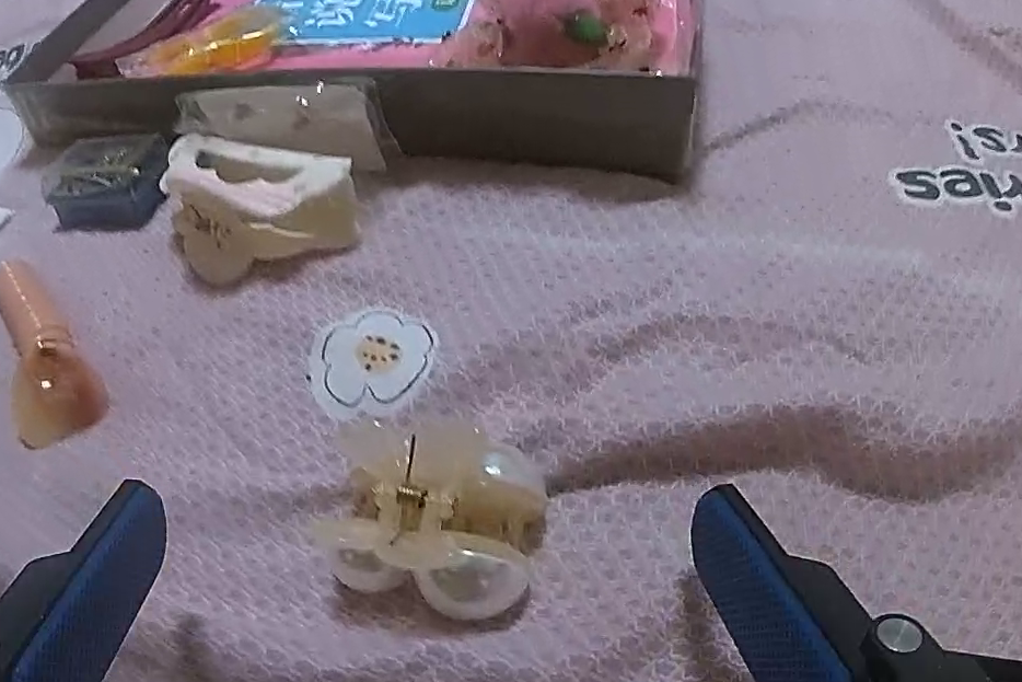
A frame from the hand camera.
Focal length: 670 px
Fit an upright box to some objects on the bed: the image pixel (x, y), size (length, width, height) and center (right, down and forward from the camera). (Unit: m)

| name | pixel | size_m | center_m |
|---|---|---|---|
| white plastic hair clip | [450, 509] | [0.056, 0.036, 0.022] | [-0.021, 0.036, 0.135] |

